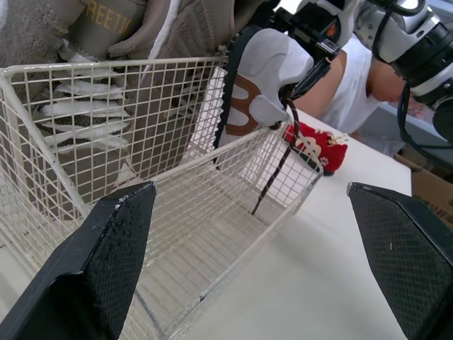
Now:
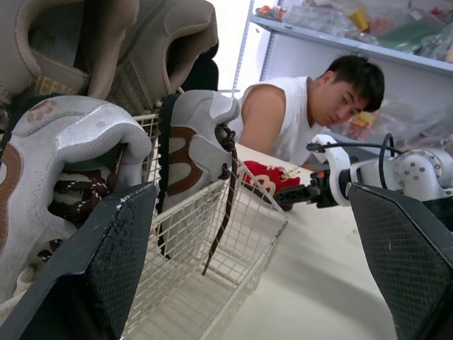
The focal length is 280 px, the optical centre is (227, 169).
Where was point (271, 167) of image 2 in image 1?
[319, 131]
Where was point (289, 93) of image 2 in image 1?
[352, 57]
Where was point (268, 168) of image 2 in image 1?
[316, 131]
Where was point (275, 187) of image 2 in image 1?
[321, 151]
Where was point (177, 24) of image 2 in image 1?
out of view
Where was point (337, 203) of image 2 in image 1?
hidden
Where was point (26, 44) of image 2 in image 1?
out of view
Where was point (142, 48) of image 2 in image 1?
out of view
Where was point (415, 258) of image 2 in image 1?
on the gripper
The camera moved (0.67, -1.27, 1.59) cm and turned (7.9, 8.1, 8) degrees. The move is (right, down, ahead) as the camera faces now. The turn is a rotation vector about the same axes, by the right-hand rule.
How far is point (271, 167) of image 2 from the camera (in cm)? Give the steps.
Same point in image 1: (319, 131)
Lens distortion: small
With the camera's turn undone = (319, 131) rotated by (-7.9, -8.1, -8) degrees = (273, 161)
Shift in y = 161 − 167 = -6 px, too small to triangulate
Depth ≈ 57.7 cm
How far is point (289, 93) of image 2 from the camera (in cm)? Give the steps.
Same point in image 1: (352, 57)
Lens distortion: small
With the camera's turn undone = (352, 57) rotated by (-7.9, -8.1, -8) degrees = (290, 92)
Shift in x = 290 − 289 = 1 px, too small to triangulate
Depth ≈ 91.6 cm
